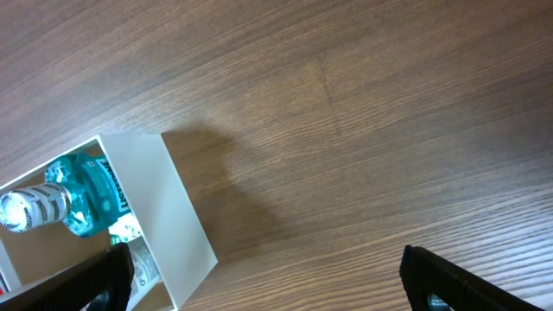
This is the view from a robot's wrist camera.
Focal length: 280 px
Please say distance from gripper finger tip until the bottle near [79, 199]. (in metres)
0.215 m
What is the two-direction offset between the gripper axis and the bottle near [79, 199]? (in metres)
left: 0.165 m and down: 0.061 m
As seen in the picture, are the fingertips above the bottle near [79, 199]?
no
